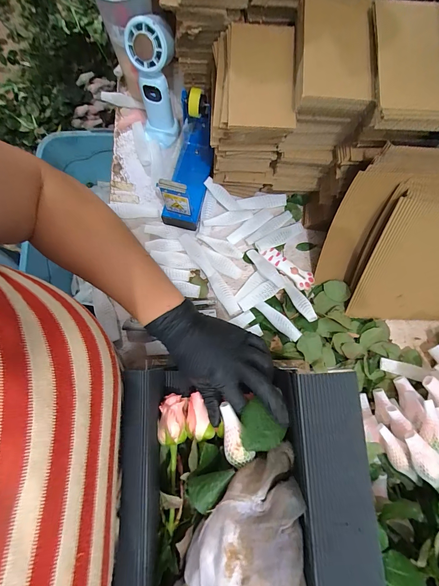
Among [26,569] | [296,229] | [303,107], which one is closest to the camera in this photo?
[26,569]

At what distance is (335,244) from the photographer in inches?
18.20

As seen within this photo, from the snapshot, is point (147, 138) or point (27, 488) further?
point (147, 138)

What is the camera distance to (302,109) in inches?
13.37

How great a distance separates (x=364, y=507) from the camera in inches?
10.29

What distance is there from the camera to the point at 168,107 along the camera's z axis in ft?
1.75

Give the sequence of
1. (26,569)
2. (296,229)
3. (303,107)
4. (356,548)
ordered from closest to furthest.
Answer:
(26,569) → (356,548) → (303,107) → (296,229)

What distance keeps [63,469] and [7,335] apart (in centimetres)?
8.3

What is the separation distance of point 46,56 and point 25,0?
37.7cm

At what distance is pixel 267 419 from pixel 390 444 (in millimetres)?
213

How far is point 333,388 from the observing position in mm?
276

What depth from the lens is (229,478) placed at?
27.6cm

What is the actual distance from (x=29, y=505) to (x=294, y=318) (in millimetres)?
406

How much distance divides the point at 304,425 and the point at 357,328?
274 millimetres

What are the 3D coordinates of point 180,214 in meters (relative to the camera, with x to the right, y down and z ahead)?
(-0.066, -0.135, 0.494)

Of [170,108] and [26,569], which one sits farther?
[170,108]

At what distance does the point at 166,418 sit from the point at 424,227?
40.5cm

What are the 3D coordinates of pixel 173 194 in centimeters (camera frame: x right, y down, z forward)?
(-6.8, -14.8, 43.5)

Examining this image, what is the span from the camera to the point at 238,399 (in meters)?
0.30

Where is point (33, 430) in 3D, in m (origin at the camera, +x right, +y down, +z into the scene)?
(-0.100, 0.074, 0.159)

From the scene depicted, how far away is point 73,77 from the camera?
1.44 m

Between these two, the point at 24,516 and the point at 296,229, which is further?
the point at 296,229

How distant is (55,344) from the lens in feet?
0.60
